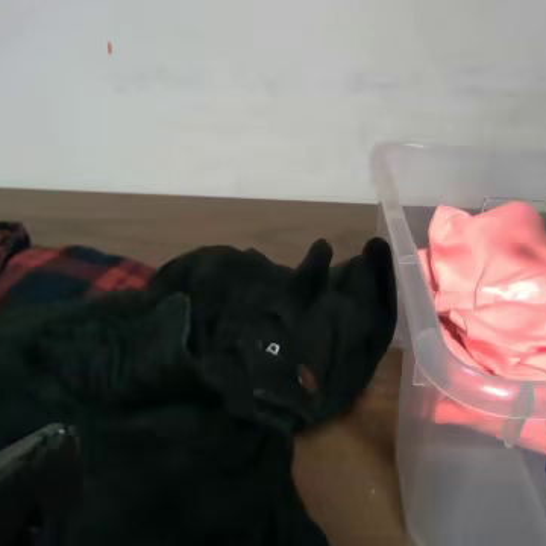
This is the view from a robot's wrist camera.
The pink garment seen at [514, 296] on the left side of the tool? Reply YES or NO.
NO.
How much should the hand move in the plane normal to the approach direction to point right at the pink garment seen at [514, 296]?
Move 15.4 cm to the right and 10.0 cm down.
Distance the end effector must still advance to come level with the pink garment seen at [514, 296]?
It's 24.5 cm.
